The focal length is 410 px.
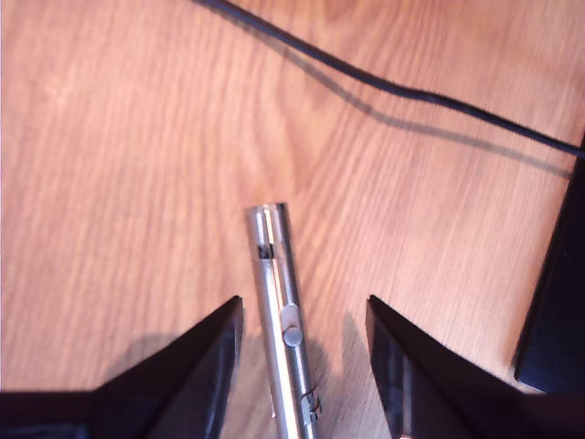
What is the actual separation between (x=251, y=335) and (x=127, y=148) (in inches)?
3.32

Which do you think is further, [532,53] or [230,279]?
[532,53]

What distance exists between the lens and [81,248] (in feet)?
0.475

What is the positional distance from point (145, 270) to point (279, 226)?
5.1 centimetres

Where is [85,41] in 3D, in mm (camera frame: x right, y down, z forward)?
(-74, -62, 146)

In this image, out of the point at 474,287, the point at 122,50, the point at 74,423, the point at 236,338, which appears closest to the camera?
the point at 74,423

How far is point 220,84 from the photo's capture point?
16.1 centimetres

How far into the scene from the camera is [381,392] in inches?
4.57

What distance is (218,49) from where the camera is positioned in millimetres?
161

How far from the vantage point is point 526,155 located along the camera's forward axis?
8.27 inches

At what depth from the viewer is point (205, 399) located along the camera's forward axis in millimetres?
95

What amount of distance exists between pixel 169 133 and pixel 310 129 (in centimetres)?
5.6

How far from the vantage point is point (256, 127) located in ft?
0.542

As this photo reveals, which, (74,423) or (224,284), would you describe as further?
(224,284)

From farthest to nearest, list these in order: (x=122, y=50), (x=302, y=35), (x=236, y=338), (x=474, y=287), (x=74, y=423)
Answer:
1. (x=474, y=287)
2. (x=302, y=35)
3. (x=122, y=50)
4. (x=236, y=338)
5. (x=74, y=423)

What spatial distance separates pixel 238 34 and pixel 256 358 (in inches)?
5.02

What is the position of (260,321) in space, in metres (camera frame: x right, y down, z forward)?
(-0.014, 0.040, 0.161)

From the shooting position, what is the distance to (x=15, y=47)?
0.455 ft

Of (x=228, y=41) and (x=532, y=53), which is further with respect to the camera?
(x=532, y=53)

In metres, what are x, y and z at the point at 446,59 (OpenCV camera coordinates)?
(0.069, -0.074, 0.195)

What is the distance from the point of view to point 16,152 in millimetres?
139

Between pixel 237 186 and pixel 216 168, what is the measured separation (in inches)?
0.41

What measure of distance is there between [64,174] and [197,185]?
4.5 cm
